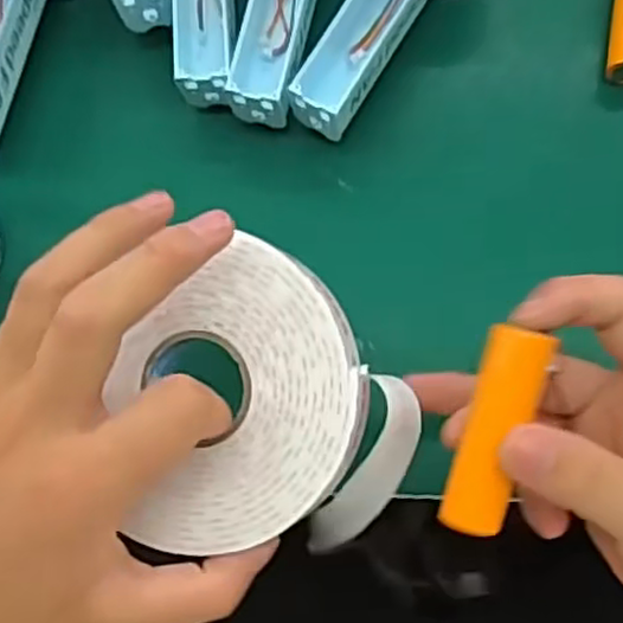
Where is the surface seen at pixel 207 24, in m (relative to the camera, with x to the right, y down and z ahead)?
(-0.049, -0.140, 0.419)

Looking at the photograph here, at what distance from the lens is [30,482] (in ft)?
0.874

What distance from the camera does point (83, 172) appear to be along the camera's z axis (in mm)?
432

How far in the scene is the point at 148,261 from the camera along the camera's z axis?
0.853 feet

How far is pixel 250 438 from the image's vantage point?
0.966 feet

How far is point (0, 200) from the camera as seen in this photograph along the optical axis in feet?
1.393

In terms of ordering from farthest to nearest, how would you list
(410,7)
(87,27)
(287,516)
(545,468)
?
(87,27)
(410,7)
(287,516)
(545,468)

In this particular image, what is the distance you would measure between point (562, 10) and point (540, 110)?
5.1 centimetres

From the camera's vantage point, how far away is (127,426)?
264 millimetres

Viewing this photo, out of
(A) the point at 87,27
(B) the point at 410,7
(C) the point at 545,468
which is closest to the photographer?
(C) the point at 545,468

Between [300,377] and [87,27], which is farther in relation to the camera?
[87,27]

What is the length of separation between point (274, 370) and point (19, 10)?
23.2cm

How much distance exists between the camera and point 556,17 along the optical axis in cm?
41.5

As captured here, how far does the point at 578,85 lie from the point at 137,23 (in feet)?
0.716

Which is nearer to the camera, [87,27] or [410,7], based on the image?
[410,7]

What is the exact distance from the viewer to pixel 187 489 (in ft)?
0.980

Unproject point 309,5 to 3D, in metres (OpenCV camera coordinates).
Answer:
(0.001, -0.143, 0.398)

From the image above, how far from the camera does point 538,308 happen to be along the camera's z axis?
0.270 m

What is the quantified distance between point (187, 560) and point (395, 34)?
252 mm

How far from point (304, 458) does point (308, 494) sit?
0.042 ft

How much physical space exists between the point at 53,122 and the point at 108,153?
0.029 meters

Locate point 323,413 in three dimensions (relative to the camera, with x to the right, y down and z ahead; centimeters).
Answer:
(0.5, 3.7, 28.7)
